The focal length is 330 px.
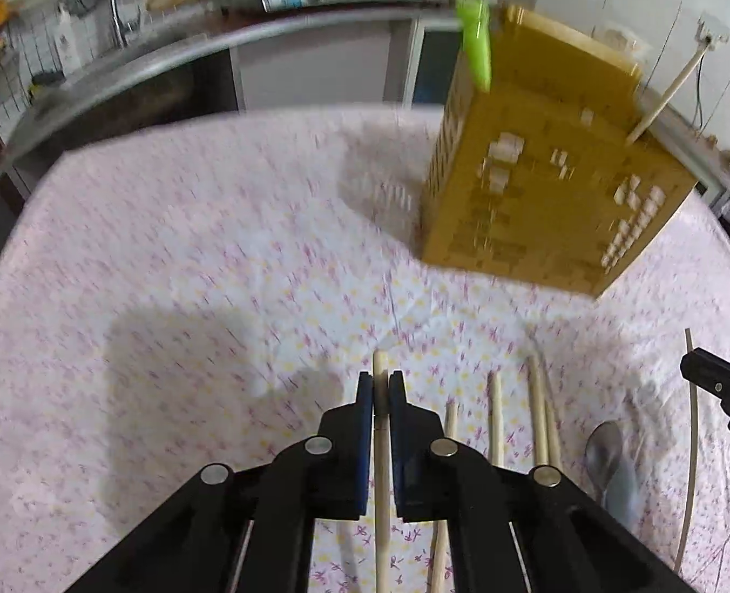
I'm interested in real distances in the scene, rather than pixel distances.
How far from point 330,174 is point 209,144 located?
0.137 meters

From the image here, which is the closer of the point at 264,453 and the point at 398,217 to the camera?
the point at 264,453

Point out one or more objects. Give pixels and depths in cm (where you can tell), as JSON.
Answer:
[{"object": "metal spoon", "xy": [609, 464], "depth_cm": 14.5}, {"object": "yellow slotted utensil holder", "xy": [535, 194], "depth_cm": 14.7}, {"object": "kitchen counter", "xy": [126, 65]}, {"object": "wooden chopstick", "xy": [380, 523]}, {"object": "floral tablecloth", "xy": [174, 280], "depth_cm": 19.5}]

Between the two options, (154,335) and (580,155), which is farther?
(154,335)

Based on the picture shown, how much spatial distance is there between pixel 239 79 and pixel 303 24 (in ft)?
0.666

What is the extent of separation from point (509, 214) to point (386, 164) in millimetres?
136

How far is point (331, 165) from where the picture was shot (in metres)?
0.259

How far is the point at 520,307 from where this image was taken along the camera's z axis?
20.6 centimetres

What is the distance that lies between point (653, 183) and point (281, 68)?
2.916 ft

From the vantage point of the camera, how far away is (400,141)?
28.5 centimetres

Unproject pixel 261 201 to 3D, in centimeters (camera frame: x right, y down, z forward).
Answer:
(-7.7, -7.1, 23.4)

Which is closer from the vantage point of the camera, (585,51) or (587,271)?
(585,51)

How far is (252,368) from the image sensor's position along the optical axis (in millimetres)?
171

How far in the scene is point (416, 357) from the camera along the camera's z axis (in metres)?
0.184

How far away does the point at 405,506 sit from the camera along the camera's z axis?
0.199ft

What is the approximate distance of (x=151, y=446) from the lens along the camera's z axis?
0.141 m

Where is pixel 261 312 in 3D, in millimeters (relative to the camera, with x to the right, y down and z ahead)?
(-60, 9, 188)

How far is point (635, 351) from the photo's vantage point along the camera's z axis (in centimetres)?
19.4
